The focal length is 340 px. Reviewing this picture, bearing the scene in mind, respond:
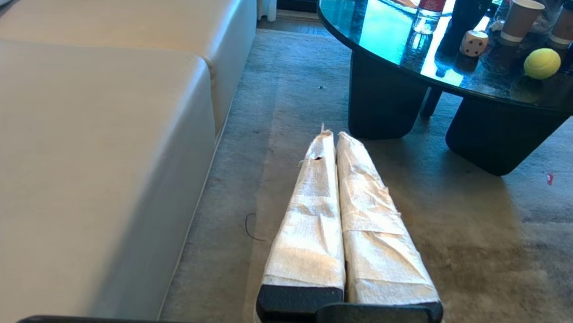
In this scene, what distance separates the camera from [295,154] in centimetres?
116.5

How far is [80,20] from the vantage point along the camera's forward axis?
83.6 centimetres

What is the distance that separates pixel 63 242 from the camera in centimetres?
37.4

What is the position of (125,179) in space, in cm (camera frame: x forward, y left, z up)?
(44.8, 21.0, -2.4)

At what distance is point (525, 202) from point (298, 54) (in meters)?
1.198

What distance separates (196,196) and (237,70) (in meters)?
0.484

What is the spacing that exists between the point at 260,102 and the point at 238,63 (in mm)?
312

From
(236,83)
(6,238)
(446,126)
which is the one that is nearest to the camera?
(6,238)

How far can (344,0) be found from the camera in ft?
3.459

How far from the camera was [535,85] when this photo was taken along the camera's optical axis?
727 millimetres

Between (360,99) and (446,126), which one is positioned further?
(446,126)

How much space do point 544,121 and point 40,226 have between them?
46.55 inches

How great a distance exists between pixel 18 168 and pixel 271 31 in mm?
1676

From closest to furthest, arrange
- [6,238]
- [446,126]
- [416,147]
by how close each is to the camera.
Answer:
[6,238] → [416,147] → [446,126]

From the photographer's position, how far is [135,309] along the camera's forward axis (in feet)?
1.486

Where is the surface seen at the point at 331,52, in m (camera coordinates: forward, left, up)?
(1.782, -0.237, 0.577)

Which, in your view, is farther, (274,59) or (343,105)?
(274,59)

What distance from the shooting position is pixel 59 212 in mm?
401

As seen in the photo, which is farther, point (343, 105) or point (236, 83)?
point (343, 105)

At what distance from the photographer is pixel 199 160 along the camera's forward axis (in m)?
0.732

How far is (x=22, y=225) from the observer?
0.382m

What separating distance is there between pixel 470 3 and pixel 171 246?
3.104 feet

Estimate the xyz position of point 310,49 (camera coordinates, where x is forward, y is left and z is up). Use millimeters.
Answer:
(1786, -129, 593)
